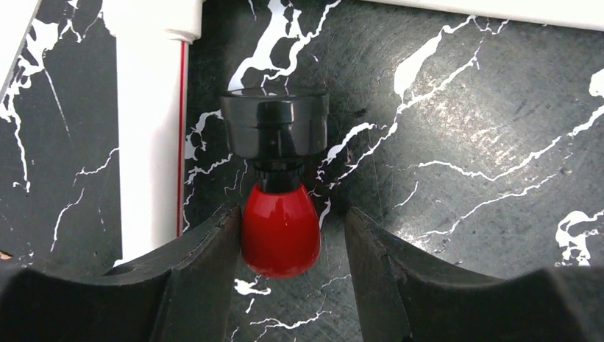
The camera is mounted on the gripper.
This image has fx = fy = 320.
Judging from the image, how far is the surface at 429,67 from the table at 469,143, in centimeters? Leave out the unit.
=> 3.6
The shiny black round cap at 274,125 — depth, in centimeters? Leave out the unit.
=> 10.5
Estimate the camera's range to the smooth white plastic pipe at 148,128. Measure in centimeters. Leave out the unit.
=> 12.1
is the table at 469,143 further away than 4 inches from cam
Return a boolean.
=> true
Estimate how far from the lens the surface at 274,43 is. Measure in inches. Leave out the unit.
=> 5.4
